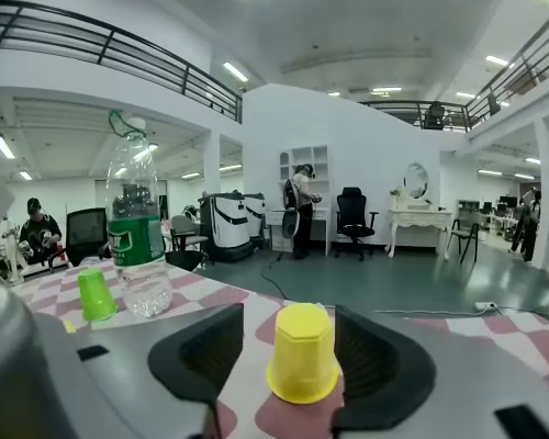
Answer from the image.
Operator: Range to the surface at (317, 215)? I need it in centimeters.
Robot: 261.8
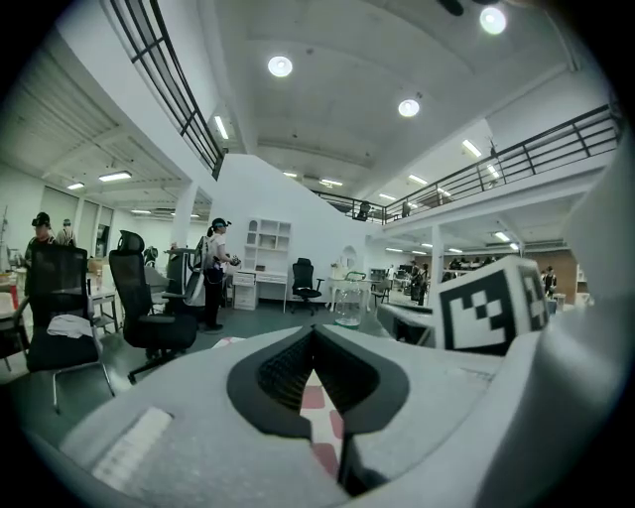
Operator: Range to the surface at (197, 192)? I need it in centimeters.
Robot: 293.7
